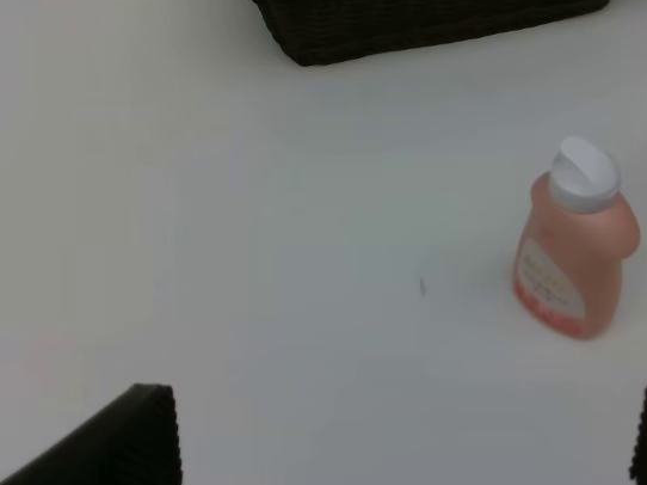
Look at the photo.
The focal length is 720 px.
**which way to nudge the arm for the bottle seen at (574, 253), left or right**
right

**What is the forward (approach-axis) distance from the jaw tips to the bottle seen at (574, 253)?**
18.5 cm

